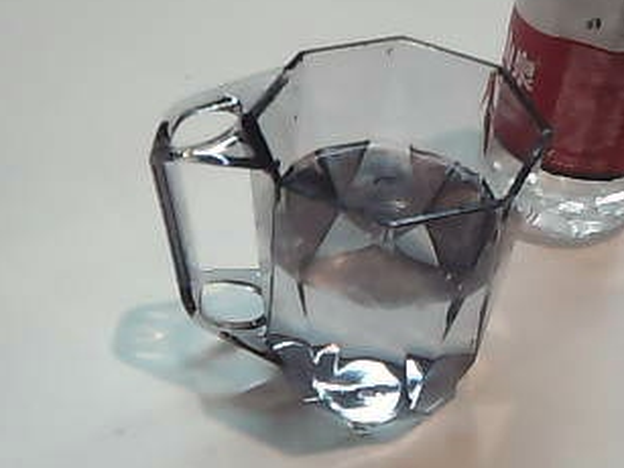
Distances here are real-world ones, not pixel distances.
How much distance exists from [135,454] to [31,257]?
0.323ft

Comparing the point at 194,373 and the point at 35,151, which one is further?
the point at 35,151

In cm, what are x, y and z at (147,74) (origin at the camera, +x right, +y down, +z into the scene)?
(-7.7, -7.4, 43.3)

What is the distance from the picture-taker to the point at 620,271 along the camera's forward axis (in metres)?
0.352

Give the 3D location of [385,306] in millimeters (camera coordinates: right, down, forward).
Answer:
(21, 21, 265)

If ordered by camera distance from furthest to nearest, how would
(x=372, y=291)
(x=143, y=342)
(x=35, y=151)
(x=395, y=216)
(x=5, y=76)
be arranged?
(x=5, y=76) → (x=35, y=151) → (x=143, y=342) → (x=395, y=216) → (x=372, y=291)

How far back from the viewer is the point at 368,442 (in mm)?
295

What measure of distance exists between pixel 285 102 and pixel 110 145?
15.3 cm

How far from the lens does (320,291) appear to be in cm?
26.6

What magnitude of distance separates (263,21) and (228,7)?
0.022 m

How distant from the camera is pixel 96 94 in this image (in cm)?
42.0

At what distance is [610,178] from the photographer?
1.121 feet

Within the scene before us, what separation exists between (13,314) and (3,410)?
4.1 centimetres

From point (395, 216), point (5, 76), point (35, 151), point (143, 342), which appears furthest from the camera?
point (5, 76)

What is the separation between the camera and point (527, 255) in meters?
0.357

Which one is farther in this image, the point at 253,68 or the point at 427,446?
the point at 253,68

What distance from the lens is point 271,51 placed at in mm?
448

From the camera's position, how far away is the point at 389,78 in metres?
0.279

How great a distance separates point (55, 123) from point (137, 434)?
16.8 cm

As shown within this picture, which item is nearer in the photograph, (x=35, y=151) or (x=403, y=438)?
(x=403, y=438)

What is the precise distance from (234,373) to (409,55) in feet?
0.395

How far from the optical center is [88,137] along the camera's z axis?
0.399m

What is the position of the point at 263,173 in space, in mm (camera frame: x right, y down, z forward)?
(-13, -16, 247)
